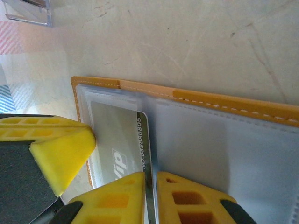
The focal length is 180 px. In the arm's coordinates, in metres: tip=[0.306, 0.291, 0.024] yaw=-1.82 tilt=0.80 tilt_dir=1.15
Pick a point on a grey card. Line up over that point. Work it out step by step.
Grey card: at (117, 140)
Spot straight below the gripper: (152, 180)
Gap right in the image ≈ -0.032 m
Gap up in the image ≈ 0.012 m
Image right, in the arm's axes = (cos(yaw), sin(yaw)) = (cos(-1.82), sin(-1.82)) = (-0.247, -0.969)
Image up, in the arm's axes = (-sin(yaw), cos(yaw)) = (0.969, -0.247)
Move = gap right · image right + gap up · image up = -0.032 · (-0.247, -0.969) + 0.012 · (0.969, -0.247) = (0.020, 0.028) m
Goal = tip + move = (0.306, 0.291) + (0.020, 0.028) = (0.326, 0.319) m
Length of the move = √(0.020² + 0.028²) = 0.034 m
Already lined up (within 0.02 m)? 0.034 ≥ 0.02, so no
